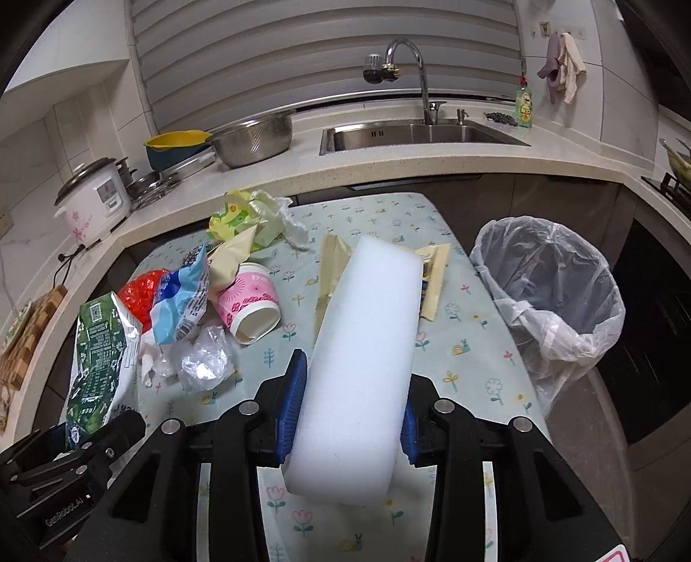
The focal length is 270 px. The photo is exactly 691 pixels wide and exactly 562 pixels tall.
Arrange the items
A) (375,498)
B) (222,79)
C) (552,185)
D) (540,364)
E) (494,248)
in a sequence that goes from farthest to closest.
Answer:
(222,79), (552,185), (494,248), (540,364), (375,498)

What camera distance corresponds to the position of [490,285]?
0.890 feet

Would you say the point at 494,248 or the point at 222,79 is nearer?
the point at 494,248

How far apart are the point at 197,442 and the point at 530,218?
0.482m

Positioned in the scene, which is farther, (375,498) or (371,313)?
(371,313)

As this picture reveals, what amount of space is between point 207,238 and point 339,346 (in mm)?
529

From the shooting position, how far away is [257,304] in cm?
26.4

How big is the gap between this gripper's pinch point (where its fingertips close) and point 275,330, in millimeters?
180

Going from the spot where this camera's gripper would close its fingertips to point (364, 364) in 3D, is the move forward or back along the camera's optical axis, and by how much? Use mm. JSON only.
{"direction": "back", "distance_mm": 45}

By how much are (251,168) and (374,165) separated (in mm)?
322

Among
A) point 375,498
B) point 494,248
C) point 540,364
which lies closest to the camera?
point 375,498

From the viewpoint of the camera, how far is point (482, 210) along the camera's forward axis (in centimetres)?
55.9

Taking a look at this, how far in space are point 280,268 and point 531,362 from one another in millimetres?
346

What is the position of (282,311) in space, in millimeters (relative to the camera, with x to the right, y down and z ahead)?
(-77, 25, 310)

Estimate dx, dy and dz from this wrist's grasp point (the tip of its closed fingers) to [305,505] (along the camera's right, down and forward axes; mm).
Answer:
(-33, 126, 25)

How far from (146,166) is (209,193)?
2.548 ft

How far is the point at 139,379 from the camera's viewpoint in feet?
0.862

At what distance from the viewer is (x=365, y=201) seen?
49.0 cm

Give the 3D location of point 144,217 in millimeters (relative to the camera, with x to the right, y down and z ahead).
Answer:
(-541, -195, 545)

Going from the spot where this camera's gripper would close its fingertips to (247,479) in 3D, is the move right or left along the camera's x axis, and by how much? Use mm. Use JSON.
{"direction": "left", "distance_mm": 26}

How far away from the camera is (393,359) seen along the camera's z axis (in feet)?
0.283

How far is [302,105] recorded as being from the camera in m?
0.857

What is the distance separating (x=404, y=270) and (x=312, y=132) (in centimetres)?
92.9

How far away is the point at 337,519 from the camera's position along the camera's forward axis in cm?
14.3

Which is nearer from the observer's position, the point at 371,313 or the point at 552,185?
the point at 371,313

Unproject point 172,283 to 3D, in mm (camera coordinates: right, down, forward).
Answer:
(-174, -7, 227)

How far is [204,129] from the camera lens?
860mm
